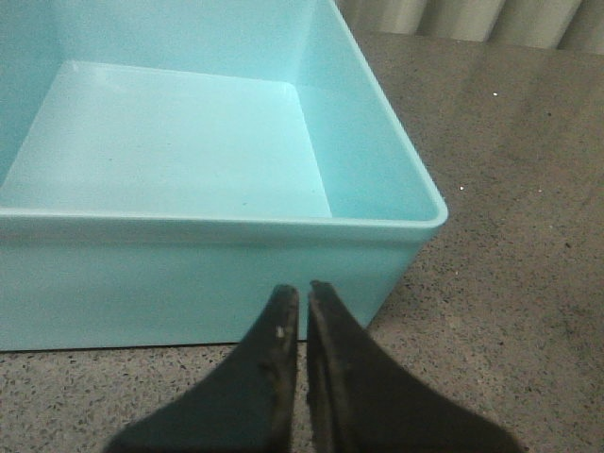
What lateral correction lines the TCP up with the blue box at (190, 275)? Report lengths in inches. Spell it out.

Left two inches

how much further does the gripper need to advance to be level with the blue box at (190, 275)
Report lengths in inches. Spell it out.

Three inches

